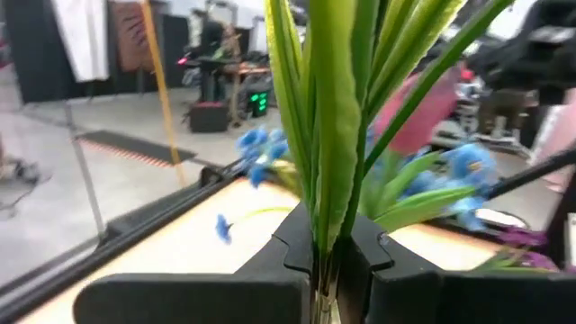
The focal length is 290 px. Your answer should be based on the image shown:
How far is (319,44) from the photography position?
0.209ft

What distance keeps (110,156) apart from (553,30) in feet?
11.071

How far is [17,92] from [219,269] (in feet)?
15.680

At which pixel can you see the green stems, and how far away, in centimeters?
(335, 135), 7.1 centimeters

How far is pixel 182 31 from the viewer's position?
13.971 feet

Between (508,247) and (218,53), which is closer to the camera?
(508,247)

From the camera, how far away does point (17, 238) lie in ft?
5.564

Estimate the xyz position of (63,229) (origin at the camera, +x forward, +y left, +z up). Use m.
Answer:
(1.827, 1.439, -0.406)

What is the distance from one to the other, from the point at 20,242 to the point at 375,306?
2306mm

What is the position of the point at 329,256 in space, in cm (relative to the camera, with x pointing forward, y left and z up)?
(8.3, -1.1, -2.6)

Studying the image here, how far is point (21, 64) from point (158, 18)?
1.799 m

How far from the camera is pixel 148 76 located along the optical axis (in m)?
4.891

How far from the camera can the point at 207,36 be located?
3.908 m

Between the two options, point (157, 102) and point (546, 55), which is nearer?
point (546, 55)

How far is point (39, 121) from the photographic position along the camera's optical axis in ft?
11.763

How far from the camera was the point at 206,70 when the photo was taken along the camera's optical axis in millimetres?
4013

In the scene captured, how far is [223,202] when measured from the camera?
66.8 centimetres

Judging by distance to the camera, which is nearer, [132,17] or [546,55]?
[546,55]
